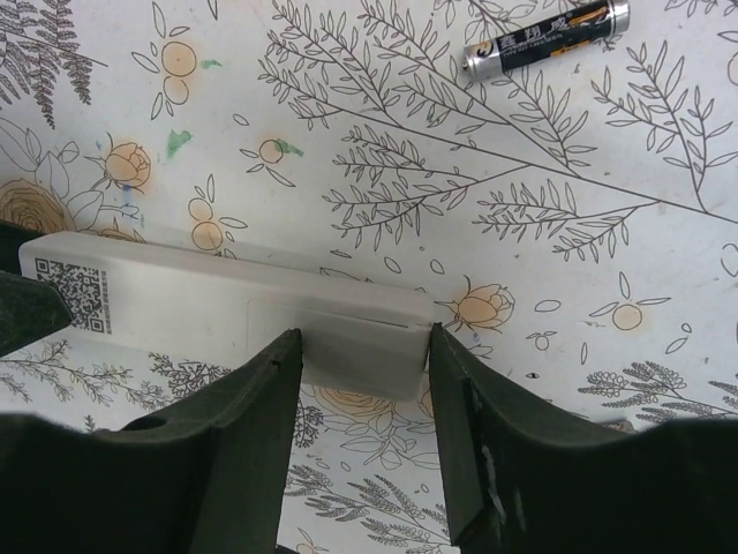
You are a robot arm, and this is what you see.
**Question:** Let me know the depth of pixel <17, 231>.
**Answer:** 6.8 inches.

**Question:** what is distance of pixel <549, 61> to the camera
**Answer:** 5.1 inches.

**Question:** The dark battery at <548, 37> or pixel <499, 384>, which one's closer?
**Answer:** Pixel <499, 384>.

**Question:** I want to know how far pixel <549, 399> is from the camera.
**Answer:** 6.5 inches.

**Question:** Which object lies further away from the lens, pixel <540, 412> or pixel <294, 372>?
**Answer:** Pixel <294, 372>.

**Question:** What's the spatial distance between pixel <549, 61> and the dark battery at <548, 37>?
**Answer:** 0.4 inches.

